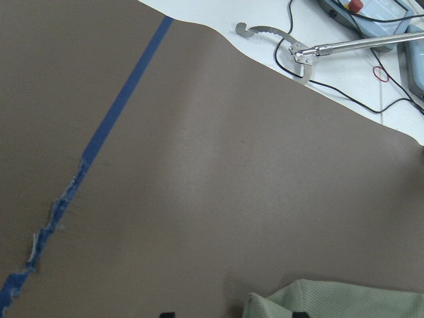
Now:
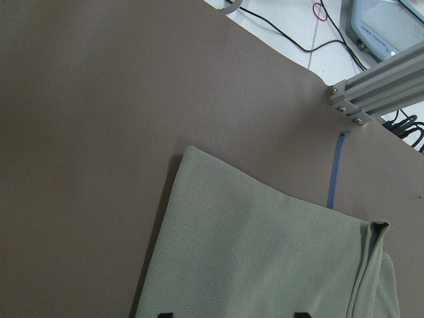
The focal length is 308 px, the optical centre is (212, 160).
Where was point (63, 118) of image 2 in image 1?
[191, 206]
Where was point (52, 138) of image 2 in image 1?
[183, 226]
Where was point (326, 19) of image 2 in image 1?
[388, 80]
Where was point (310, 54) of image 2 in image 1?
[380, 115]
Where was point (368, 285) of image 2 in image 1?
out of view
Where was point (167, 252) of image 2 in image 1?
out of view
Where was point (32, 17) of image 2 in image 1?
[155, 113]
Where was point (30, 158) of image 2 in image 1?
[166, 250]
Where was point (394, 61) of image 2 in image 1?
out of view
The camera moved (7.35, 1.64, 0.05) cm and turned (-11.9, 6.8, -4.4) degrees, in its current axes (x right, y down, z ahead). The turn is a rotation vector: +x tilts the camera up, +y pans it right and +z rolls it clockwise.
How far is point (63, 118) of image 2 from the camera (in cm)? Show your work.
In image 1: (191, 206)
Lens distortion: small
With the camera's turn undone = (191, 206) rotated by (11.9, -6.8, 4.4) degrees = (153, 139)
Shift in x = 153 - 63 = 90 px
Pixels from centre = 153 - 212 = -59 px
Depth = (focal length * move right - pixels from centre * move ahead) / shift = (308 * 7.35 - (-59) * 0.05) / 90 = (2263.8 - (-2.95)) / 90 = 2266.75 / 90 = 25.2 cm
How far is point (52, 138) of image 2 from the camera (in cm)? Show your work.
In image 1: (183, 226)
Lens distortion: small
With the camera's turn undone = (183, 226) rotated by (11.9, -6.8, 4.4) degrees = (144, 158)
Shift in x = 144 - 52 = 92 px
Pixels from centre = 144 - 212 = -68 px
Depth = (focal length * move right - pixels from centre * move ahead) / shift = (308 * 7.35 - (-68) * 0.05) / 92 = (2263.8 - (-3.4)) / 92 = 2267.2 / 92 = 24.6 cm
